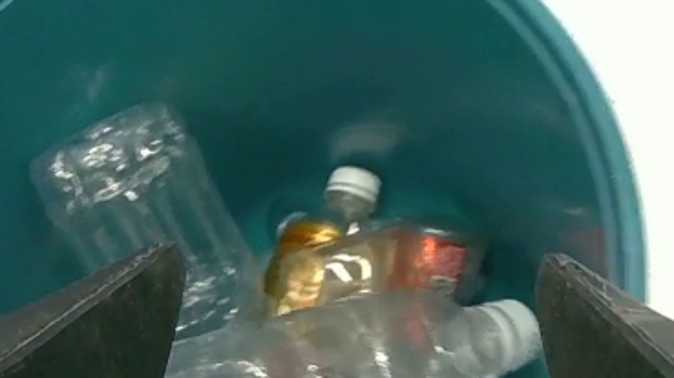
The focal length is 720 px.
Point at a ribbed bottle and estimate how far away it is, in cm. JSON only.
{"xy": [137, 194], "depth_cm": 27.8}
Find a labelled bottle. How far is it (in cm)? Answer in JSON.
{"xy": [357, 258], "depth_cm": 37.9}
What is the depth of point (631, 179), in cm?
18.2
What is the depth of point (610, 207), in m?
0.186
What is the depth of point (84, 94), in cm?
29.5
